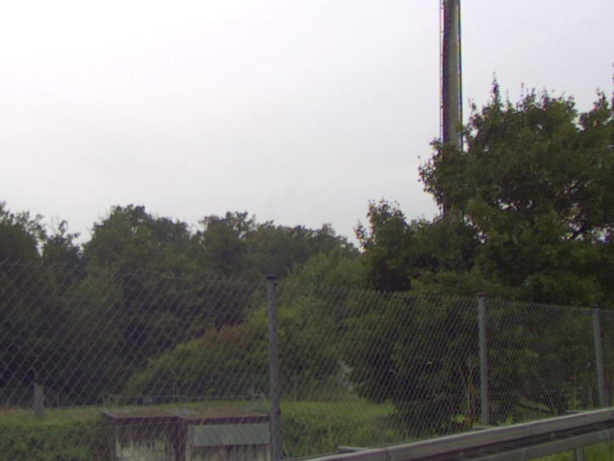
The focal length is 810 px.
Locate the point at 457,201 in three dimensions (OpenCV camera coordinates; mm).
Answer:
(3368, -607, 20263)

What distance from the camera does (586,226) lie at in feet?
66.4

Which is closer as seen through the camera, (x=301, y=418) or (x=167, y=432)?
(x=167, y=432)

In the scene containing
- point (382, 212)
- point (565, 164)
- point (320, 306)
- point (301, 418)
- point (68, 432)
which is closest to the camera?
point (565, 164)

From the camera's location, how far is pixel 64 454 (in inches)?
1487

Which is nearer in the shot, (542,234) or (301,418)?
(542,234)

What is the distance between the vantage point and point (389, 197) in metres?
19.3

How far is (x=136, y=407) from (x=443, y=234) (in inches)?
1254

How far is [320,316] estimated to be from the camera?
5822cm

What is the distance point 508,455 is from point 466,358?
9.85 metres

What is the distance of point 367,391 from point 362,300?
2.00 m

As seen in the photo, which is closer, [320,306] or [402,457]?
[402,457]

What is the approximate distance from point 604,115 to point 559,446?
13218 millimetres

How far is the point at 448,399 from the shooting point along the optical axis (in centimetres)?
1763

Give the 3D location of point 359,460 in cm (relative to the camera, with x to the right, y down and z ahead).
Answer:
(261, 1136, 4221)

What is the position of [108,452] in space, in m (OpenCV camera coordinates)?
(-10.07, 10.92, 39.88)

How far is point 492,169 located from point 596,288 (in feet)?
11.4

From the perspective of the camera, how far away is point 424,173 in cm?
2068

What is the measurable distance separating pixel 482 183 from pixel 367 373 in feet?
15.2

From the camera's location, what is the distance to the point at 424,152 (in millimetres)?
20964

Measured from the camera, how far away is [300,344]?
177 ft

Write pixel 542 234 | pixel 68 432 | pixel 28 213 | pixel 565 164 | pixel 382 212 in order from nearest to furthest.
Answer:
1. pixel 542 234
2. pixel 565 164
3. pixel 382 212
4. pixel 68 432
5. pixel 28 213

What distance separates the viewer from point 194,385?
52190 mm
